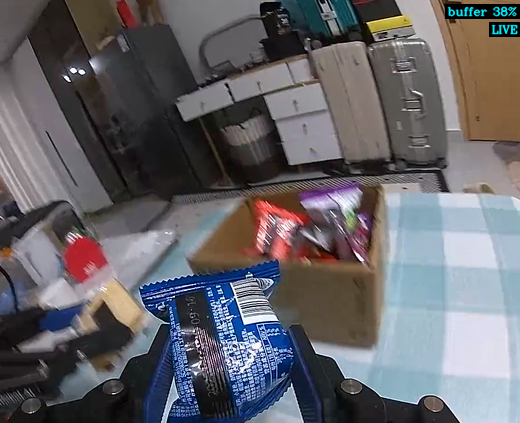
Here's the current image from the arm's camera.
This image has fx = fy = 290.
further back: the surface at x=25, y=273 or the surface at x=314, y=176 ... The surface at x=314, y=176
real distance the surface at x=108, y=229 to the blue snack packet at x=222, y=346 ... 2.777 m
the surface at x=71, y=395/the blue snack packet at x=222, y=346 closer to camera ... The blue snack packet at x=222, y=346
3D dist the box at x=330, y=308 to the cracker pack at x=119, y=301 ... 0.169 m
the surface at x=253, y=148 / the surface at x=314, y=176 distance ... 0.440 m
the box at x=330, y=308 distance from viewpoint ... 0.229 m
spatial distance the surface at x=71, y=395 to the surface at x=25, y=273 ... 0.732 m
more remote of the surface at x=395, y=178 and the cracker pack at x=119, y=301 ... The surface at x=395, y=178
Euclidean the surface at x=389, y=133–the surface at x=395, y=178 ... 0.265 m
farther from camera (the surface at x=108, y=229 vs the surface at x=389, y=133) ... The surface at x=108, y=229
